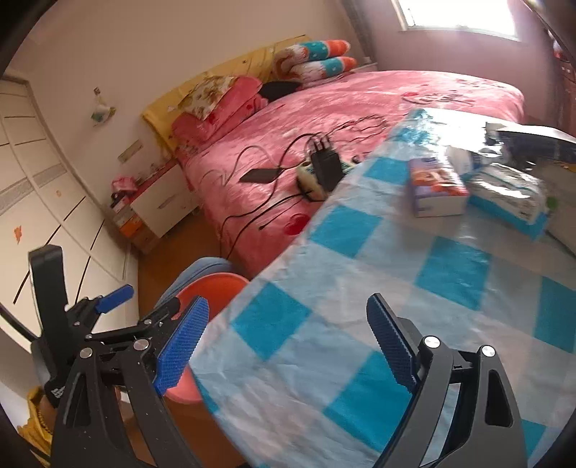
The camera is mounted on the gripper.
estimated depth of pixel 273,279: 20.2 centimeters
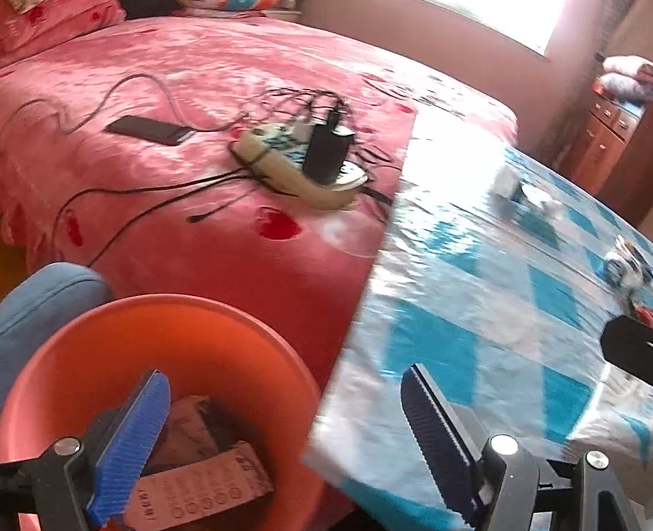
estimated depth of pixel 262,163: 44.6 centimeters
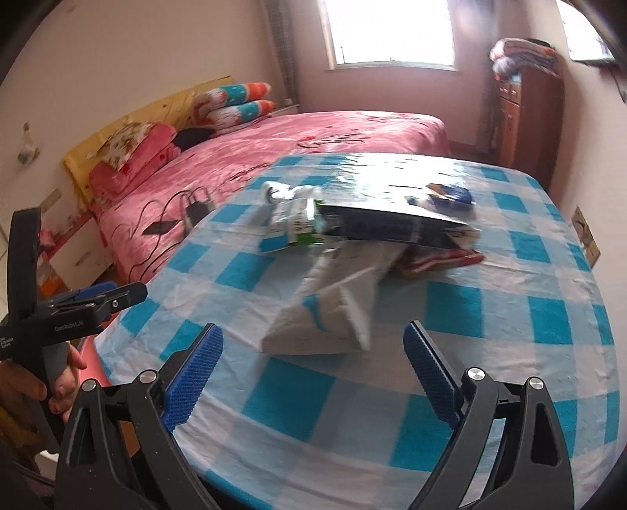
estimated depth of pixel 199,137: 163.0 centimeters
